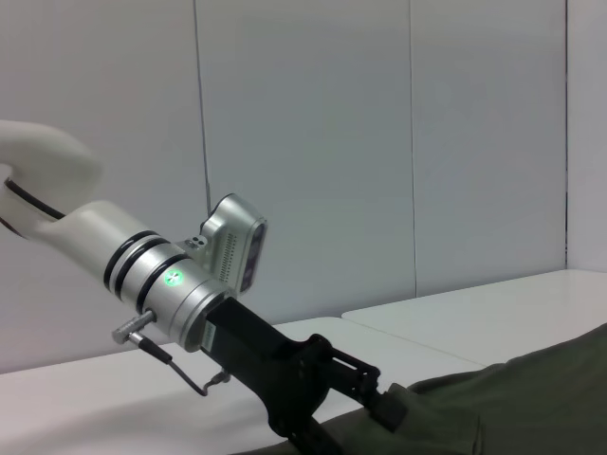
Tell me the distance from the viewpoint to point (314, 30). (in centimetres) 109.0 centimetres.
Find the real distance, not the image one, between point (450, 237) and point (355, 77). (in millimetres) 386 millimetres.
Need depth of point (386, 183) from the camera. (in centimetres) 109.4 centimetres.
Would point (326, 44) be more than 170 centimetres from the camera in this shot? No.
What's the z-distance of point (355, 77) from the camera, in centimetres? 110.7 centimetres.
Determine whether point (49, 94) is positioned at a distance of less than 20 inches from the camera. No.
